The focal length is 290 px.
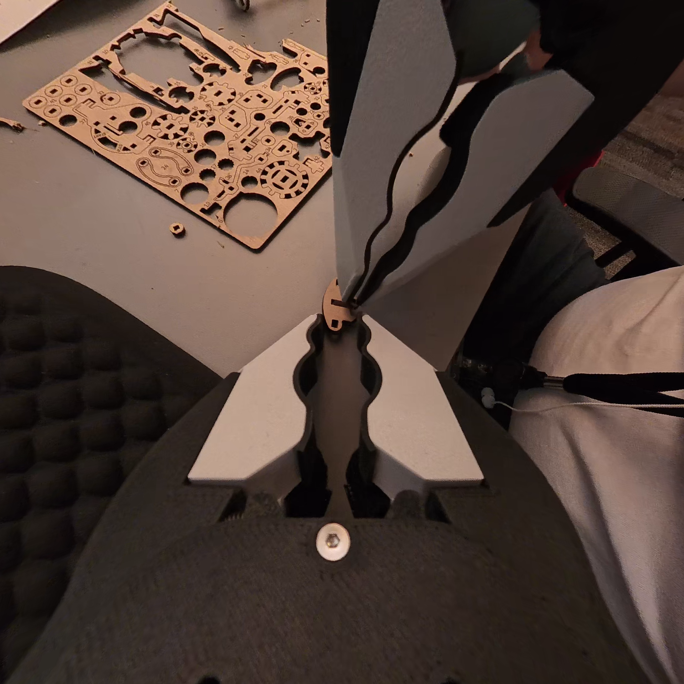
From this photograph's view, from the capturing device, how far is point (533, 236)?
0.332 metres

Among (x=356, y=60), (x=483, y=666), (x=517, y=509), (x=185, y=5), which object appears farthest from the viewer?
(x=185, y=5)

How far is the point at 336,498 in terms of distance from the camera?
0.131 m

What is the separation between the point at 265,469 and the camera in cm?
6.6

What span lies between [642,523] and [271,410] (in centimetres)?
21.6

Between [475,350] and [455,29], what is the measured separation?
26.8cm

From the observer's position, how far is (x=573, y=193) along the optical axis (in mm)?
359

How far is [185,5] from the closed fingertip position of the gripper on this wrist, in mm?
289

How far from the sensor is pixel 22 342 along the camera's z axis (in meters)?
0.121

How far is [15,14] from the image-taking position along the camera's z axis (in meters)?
0.196

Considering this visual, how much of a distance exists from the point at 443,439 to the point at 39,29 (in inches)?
14.42

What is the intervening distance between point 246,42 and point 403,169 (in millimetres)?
162

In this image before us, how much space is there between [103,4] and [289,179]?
0.707 feet

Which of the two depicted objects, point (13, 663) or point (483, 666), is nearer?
point (483, 666)

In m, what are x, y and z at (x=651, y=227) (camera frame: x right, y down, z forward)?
(0.366, -0.135, 0.340)

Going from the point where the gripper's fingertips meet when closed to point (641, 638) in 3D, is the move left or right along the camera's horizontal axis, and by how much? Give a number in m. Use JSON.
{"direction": "right", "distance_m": 0.158}

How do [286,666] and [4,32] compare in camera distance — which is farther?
[4,32]

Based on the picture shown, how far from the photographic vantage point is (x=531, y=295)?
0.319 m

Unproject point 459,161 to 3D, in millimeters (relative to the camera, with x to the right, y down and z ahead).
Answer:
(41, -63, 100)

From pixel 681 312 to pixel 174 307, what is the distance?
12.50 inches

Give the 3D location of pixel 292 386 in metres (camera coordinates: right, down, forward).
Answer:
(-0.015, 0.014, 0.089)

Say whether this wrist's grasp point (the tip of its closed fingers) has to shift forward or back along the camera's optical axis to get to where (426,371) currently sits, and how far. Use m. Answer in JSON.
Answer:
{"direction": "back", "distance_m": 0.058}

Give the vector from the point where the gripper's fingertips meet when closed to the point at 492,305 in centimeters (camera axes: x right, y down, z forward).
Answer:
(17.0, -2.7, 16.9)

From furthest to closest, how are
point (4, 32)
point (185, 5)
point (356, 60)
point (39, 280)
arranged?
point (185, 5)
point (4, 32)
point (39, 280)
point (356, 60)

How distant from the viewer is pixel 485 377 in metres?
0.285

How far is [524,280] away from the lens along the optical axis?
32.3cm

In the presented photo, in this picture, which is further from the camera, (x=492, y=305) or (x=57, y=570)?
(x=492, y=305)
